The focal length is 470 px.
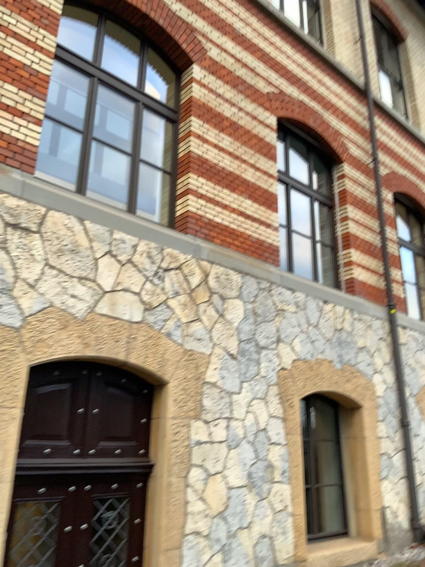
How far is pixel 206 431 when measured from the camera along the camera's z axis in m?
4.55

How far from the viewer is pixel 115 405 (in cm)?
429

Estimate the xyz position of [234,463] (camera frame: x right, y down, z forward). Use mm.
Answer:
(230, 1848, 4695)

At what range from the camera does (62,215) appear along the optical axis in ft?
13.4

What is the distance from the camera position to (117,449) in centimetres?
420

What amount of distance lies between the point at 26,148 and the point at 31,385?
2060 millimetres

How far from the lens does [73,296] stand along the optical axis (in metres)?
3.97

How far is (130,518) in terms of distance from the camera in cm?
412

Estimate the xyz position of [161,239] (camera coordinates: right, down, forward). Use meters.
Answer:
(-0.51, -0.39, 4.80)

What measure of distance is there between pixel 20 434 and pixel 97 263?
152cm

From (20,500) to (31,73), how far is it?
3.66 m

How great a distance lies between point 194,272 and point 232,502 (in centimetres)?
230

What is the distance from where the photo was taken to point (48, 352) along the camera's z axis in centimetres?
371

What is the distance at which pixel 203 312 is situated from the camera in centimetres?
493

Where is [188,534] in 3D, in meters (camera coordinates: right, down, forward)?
(-0.21, 2.25, 4.14)

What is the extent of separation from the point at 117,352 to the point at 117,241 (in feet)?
3.38

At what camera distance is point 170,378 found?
14.6 ft
